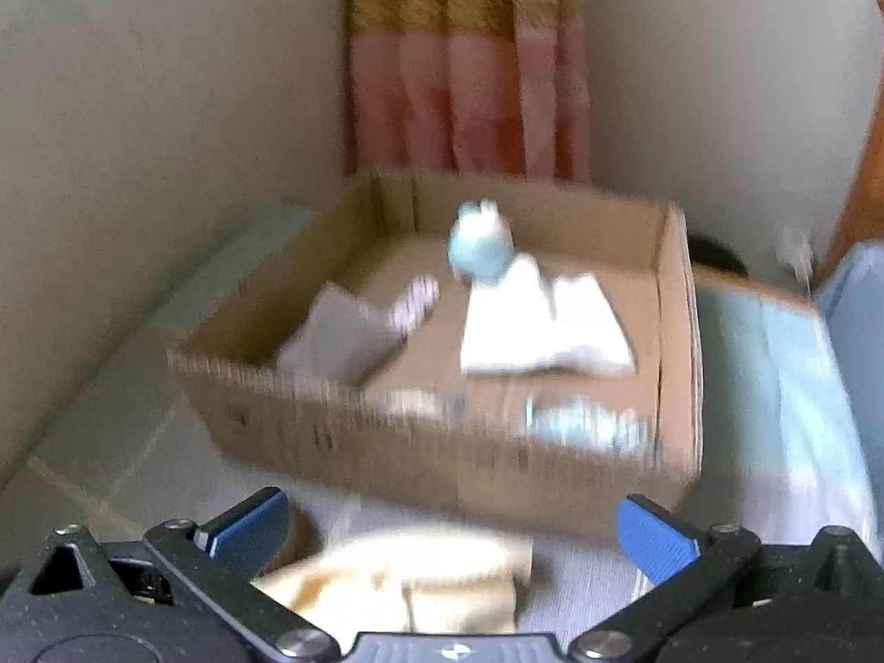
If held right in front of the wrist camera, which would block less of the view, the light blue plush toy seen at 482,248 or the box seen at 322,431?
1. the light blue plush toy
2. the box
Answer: 1.
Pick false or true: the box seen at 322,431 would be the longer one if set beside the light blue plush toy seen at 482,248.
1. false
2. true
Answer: 2.
